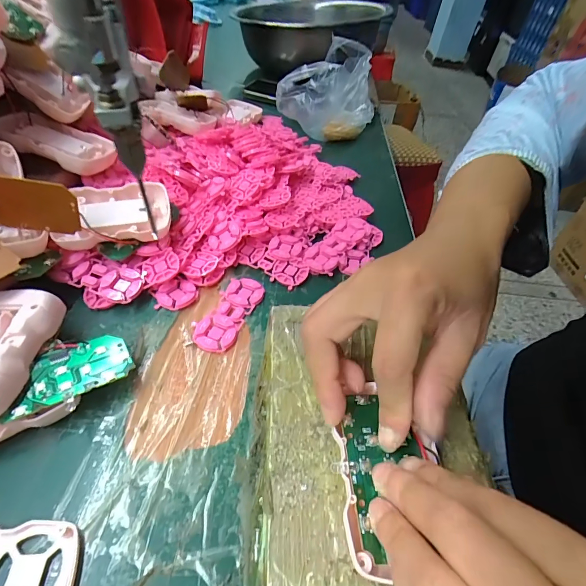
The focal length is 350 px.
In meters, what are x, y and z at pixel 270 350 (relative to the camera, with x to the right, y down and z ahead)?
(-0.015, 0.039, 0.234)

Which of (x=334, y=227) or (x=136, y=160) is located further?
(x=334, y=227)

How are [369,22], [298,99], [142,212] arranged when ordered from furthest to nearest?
[369,22]
[298,99]
[142,212]

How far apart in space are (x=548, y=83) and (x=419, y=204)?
0.88 m

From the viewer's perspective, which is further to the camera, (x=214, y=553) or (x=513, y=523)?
(x=214, y=553)

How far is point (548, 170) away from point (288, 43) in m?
0.49

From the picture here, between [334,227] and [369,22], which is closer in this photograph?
[334,227]

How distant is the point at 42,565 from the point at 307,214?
0.31m

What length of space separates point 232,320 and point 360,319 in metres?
0.12

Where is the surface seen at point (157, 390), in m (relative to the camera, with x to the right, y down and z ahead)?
(-0.089, 0.064, 0.231)

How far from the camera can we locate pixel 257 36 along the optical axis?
56.4cm

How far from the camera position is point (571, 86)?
0.26m

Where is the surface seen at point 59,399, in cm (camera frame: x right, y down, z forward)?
(-13.3, 6.0, 20.0)

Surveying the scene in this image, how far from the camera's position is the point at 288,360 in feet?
0.75

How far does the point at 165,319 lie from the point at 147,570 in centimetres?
15.5

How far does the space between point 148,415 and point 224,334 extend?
0.244ft

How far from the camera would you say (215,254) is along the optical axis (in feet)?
1.01

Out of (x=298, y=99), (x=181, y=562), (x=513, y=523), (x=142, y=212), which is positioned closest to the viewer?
(x=513, y=523)

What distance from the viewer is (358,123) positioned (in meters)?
0.49

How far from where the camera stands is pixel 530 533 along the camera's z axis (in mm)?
117

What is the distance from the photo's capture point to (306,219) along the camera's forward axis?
0.35 m

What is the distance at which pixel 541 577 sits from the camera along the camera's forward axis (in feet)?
0.34

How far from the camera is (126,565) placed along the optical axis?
0.551 feet
